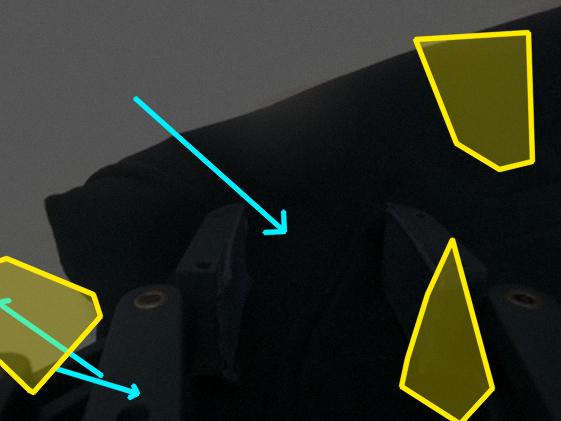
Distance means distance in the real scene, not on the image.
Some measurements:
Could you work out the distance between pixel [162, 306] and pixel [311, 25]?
around 168 mm
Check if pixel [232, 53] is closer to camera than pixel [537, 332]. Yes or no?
no
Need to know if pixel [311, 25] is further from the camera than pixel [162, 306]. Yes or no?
yes
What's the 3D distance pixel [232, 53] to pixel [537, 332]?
around 156 mm
